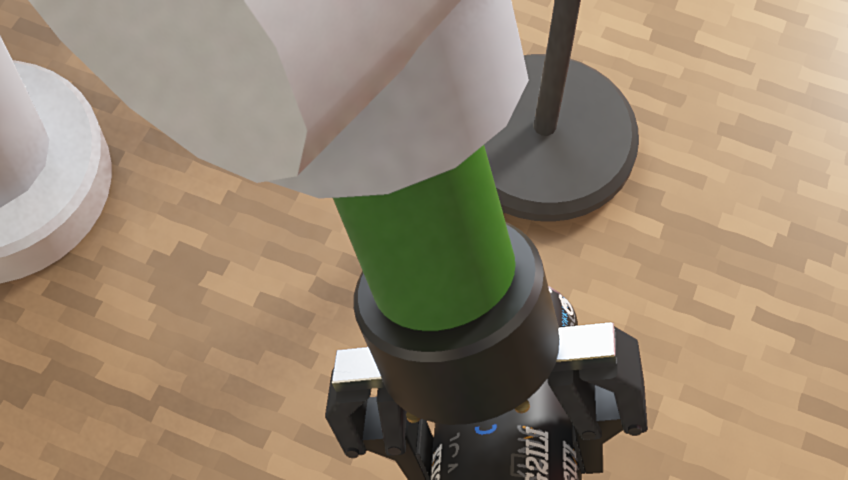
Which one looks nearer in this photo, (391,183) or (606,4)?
(391,183)

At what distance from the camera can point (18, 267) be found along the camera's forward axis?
2.085ft

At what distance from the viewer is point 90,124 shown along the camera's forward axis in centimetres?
65.6

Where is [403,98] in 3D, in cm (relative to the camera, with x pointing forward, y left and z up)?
(26.0, 0.5, 3.1)

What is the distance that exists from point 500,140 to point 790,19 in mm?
215

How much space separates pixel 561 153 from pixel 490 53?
408 millimetres

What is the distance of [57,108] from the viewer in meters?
0.660

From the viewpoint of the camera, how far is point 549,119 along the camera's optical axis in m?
0.663

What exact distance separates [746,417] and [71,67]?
44.2 cm

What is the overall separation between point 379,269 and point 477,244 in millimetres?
28

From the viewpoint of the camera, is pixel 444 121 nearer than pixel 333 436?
Yes

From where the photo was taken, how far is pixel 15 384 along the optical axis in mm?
621

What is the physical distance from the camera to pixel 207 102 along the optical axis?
24.5 centimetres

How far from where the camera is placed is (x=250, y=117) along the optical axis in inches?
9.27

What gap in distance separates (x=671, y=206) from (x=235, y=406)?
27.1 cm

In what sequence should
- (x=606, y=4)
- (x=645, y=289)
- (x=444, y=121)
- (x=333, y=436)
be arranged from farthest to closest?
1. (x=606, y=4)
2. (x=645, y=289)
3. (x=333, y=436)
4. (x=444, y=121)

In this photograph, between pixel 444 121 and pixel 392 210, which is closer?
pixel 444 121

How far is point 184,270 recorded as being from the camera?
0.654 meters

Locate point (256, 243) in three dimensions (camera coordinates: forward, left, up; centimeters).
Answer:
(66.2, 9.4, -0.2)

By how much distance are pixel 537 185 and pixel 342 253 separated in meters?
0.116

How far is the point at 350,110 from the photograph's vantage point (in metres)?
0.240

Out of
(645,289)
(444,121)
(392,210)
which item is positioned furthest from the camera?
(645,289)

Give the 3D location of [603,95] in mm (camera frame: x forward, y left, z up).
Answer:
(691, -105, 85)
